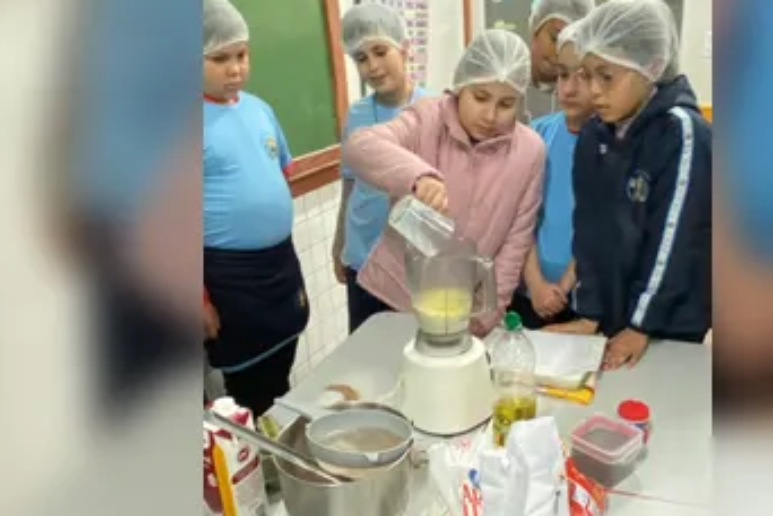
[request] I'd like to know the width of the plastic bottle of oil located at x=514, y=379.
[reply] ~0.08 metres
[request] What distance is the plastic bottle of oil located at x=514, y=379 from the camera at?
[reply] ~1.68 metres
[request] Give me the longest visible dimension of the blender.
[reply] ~0.38 metres
